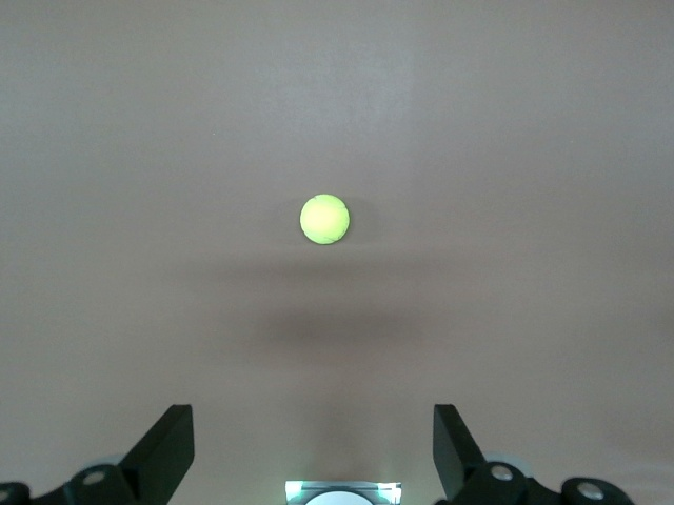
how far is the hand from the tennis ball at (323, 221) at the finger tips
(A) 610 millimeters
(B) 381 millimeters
B
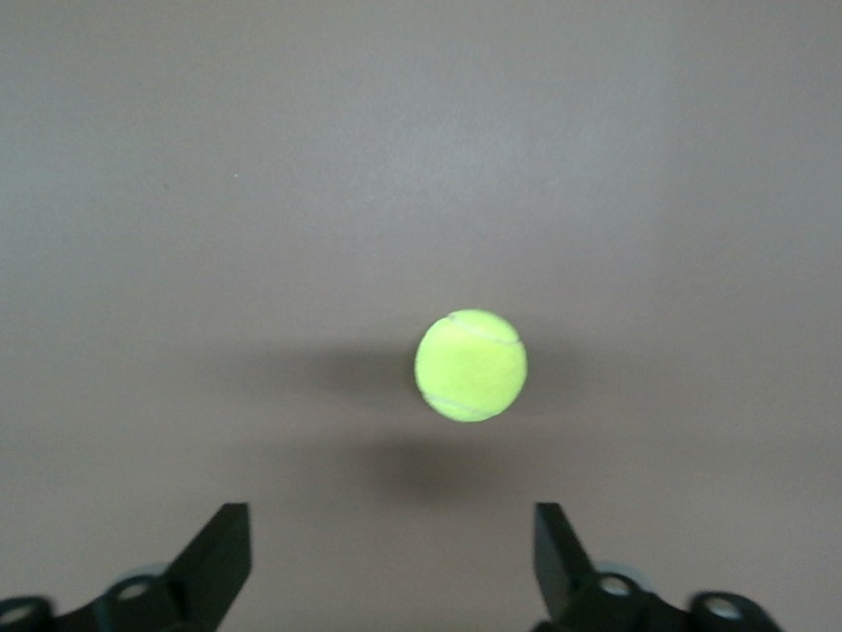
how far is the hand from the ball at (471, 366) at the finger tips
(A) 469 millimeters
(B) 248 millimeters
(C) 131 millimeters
C
